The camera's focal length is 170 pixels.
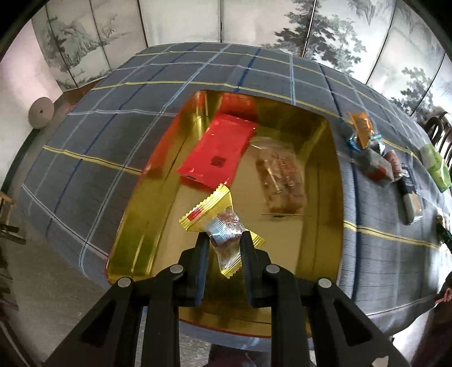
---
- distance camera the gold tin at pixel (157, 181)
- Roughly 16.7 cm
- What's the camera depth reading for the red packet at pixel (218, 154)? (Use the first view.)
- Roughly 18.9 cm
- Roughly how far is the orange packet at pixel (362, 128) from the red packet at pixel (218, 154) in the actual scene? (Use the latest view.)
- Roughly 24.9 cm
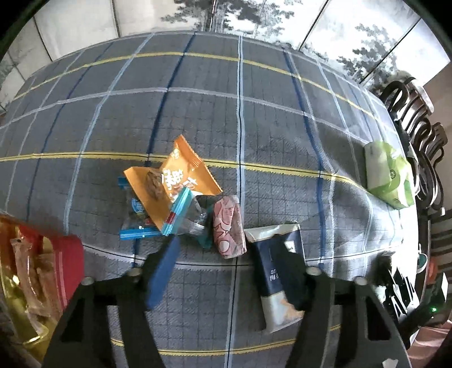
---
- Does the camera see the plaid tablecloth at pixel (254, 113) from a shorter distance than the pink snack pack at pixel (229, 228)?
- No
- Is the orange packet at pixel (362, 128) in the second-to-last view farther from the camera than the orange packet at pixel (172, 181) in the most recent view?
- Yes
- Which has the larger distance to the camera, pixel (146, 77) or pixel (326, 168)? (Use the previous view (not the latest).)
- Pixel (146, 77)
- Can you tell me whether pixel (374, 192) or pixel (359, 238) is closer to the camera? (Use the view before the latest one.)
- Pixel (359, 238)
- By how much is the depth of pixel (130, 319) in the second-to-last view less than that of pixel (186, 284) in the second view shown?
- 10.6 cm
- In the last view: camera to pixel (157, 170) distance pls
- Roughly 14.2 cm
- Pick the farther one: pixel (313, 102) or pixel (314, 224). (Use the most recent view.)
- Pixel (313, 102)
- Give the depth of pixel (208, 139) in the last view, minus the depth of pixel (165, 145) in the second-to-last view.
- 3.3 cm
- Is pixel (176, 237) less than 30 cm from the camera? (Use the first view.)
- Yes
